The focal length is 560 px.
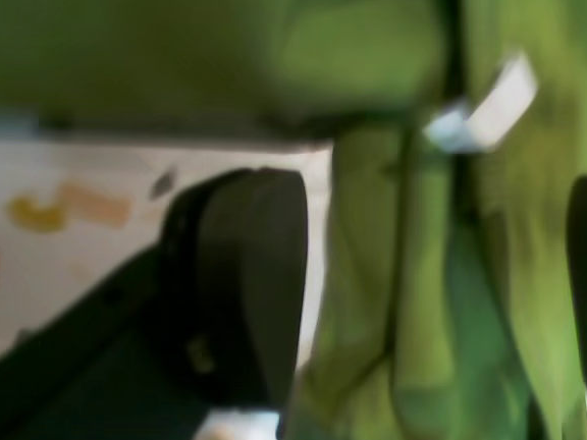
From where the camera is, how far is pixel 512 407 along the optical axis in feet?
0.49

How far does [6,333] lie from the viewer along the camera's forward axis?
17.0cm

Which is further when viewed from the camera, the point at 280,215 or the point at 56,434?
the point at 280,215

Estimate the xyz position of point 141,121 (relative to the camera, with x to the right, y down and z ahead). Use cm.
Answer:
(-3.9, -2.6, 16.8)

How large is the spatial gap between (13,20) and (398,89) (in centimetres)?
9.8

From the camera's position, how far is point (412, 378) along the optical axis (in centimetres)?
14.6

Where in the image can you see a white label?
[491, 111]

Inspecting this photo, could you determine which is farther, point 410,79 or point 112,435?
point 410,79

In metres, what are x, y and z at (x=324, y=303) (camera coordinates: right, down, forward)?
(0.010, 0.024, 0.165)

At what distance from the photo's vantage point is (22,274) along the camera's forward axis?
0.17 m

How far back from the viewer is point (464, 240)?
0.15 metres

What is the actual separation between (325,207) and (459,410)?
7.1 centimetres

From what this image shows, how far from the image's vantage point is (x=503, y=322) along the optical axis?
14.6cm

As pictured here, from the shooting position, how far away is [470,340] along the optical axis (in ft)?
0.49

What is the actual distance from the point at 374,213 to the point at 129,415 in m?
0.09

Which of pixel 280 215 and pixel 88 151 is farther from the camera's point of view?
pixel 88 151

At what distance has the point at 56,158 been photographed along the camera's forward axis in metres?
0.17

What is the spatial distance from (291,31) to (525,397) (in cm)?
12.0
